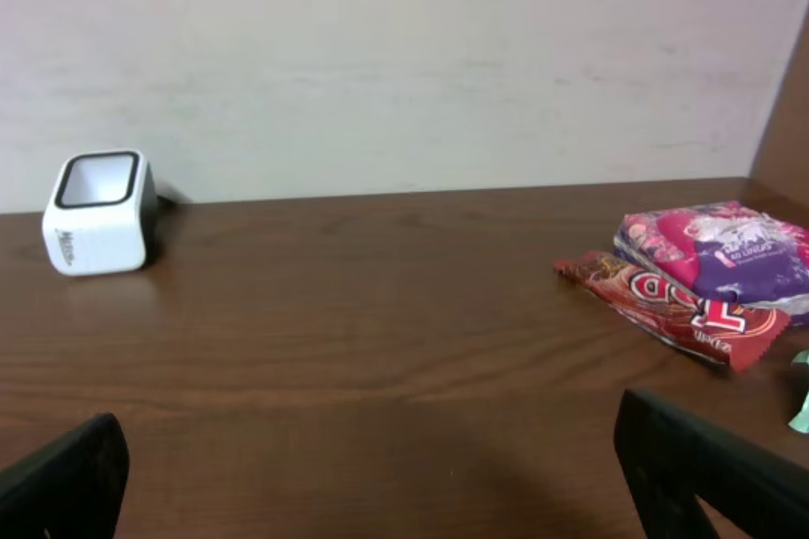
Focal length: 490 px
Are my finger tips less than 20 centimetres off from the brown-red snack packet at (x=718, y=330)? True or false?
false
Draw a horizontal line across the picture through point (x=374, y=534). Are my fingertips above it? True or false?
true
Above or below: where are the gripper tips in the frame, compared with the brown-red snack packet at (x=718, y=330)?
below
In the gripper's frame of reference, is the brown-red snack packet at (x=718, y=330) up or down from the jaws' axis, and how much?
down 9.6 centimetres
